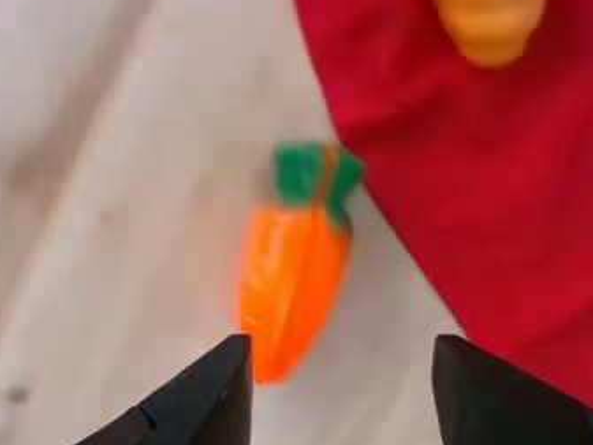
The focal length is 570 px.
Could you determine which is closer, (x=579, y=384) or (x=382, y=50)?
(x=382, y=50)

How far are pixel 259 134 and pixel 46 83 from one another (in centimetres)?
8.3

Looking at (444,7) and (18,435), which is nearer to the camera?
(444,7)

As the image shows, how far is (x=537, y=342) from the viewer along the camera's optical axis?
23.9 centimetres

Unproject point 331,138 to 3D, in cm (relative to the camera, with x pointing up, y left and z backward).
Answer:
(3.3, -1.4, -23.1)

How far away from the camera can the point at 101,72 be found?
8.79 inches

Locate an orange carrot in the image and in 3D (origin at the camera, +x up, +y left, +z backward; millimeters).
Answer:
[294, 278], at (-20, 1, -197)

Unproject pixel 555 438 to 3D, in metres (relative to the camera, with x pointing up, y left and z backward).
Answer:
(-0.025, -0.030, -0.064)

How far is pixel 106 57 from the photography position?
22.3 centimetres

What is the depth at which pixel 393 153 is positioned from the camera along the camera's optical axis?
228mm

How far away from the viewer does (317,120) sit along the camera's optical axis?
23.0cm

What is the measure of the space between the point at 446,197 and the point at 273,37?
0.093m

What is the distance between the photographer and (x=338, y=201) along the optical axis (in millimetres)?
203

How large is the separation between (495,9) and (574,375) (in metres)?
0.156

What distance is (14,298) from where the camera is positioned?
0.228m

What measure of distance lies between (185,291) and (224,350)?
141mm

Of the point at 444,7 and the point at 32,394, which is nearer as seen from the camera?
the point at 444,7

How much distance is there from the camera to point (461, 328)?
0.241 metres
